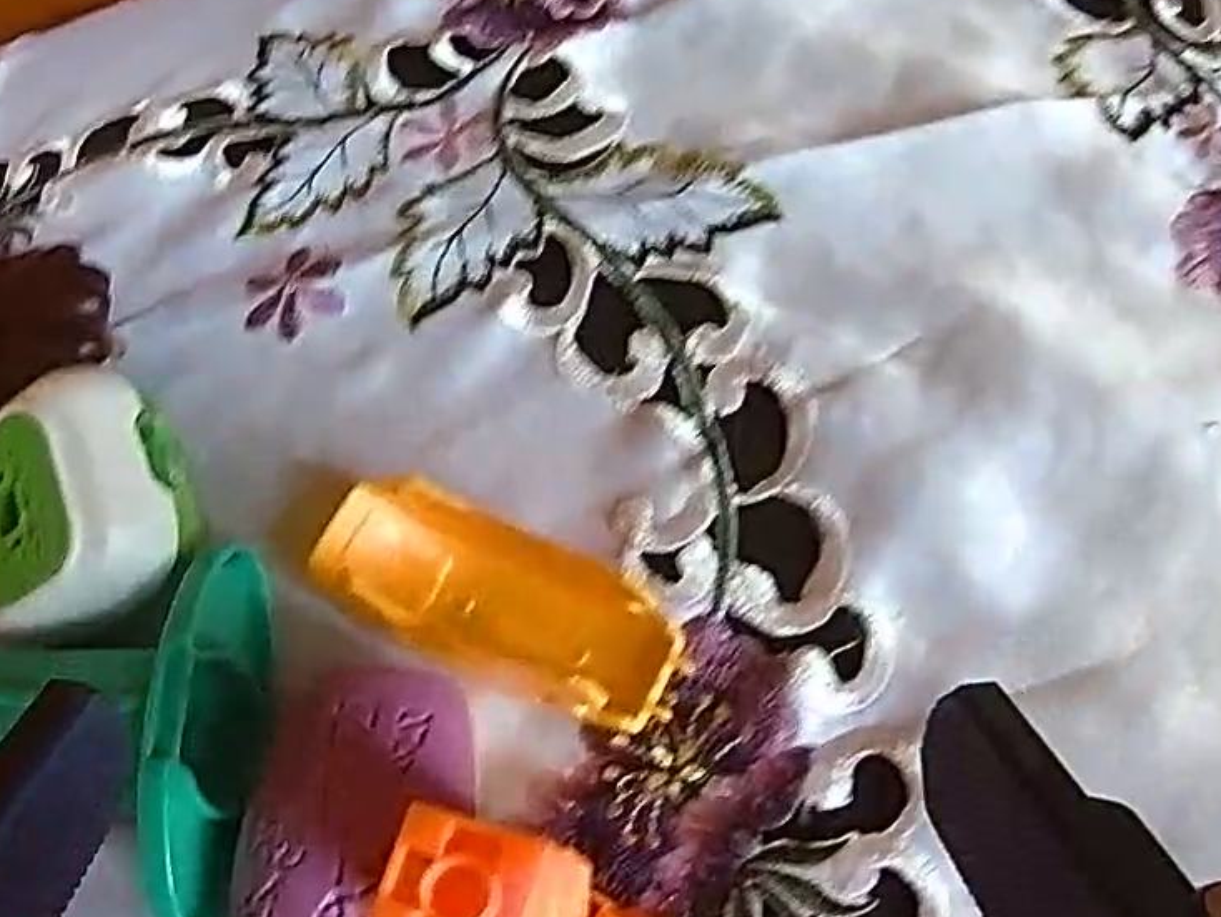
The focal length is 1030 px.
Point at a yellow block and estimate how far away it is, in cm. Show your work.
Location: (494, 604)
Edges: (330, 521), (667, 680)
Span in pixels = sqrt((667 - 330)**2 + (680 - 521)**2) = 373 px
Real span ~ 7.1 cm
Distance = focal length * real span / span in pixels = 1030 * 7.1 / 373 = 19.6 cm
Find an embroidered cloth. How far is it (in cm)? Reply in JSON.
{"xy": [960, 297], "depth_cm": 21.2}
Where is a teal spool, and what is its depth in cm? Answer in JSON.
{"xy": [203, 738], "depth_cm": 16.7}
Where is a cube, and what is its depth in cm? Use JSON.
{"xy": [54, 505], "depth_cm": 18.3}
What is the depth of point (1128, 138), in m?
0.23
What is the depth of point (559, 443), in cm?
21.7
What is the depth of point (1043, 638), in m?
0.17
